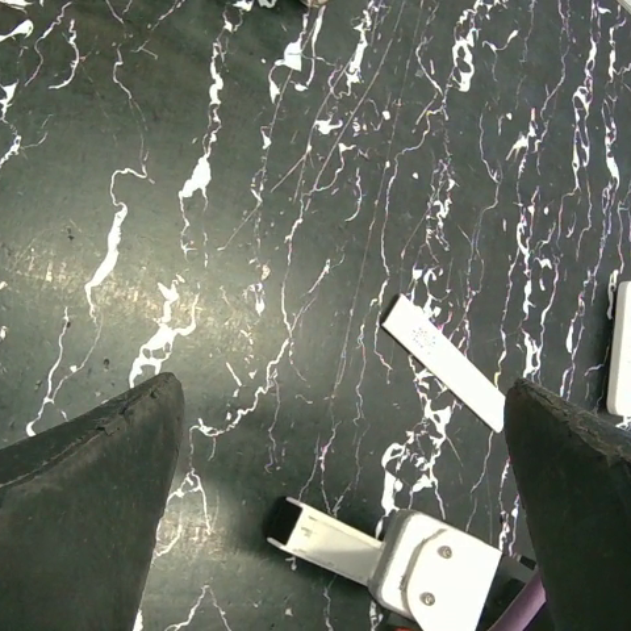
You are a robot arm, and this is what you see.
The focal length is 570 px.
Operator: How far do the arm's fingertips sit from the plain white bar at (441,362)? Roughly is fine.
Robot: Distance is 12 inches.
